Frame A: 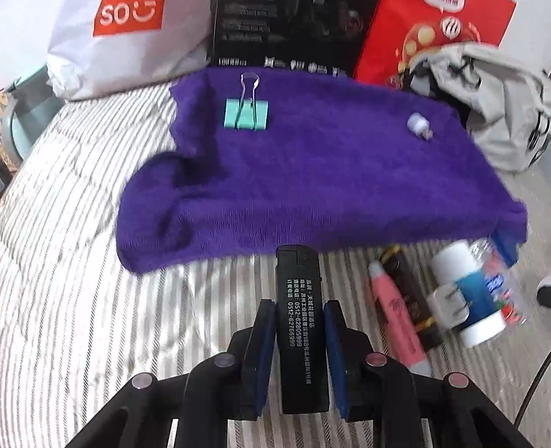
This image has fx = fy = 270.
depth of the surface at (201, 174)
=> 7.6 inches.
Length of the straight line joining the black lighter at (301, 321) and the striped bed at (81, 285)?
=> 6.0 inches.
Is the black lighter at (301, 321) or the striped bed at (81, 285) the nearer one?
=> The black lighter.
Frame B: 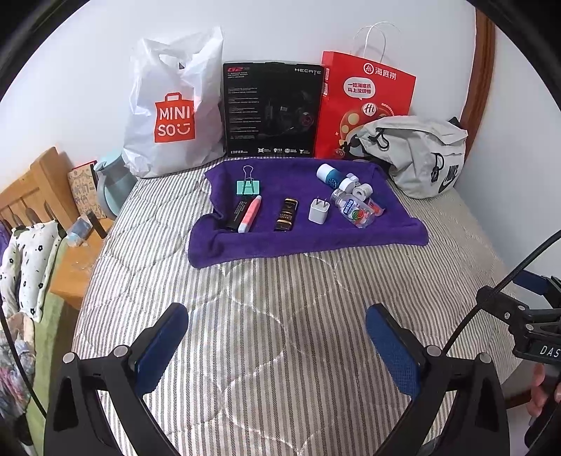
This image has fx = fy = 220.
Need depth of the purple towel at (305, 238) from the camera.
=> 11.5 inches.
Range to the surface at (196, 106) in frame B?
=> 12.8 inches.
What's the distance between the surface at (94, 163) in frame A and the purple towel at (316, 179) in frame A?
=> 8.4 inches.
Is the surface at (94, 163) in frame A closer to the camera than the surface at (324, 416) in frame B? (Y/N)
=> N.
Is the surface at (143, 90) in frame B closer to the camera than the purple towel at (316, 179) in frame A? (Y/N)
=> N.
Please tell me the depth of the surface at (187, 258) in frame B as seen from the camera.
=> 11.0 inches.
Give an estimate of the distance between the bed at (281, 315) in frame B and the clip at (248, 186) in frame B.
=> 9.4 inches.
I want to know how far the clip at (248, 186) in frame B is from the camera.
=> 15.0 inches.
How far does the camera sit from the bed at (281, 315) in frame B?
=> 9.9 inches.
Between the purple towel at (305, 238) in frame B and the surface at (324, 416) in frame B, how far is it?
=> 8.9 inches.
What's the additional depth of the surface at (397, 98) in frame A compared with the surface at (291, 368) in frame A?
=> 8.0 inches.
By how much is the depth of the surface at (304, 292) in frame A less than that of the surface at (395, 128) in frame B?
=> 8.8 inches.
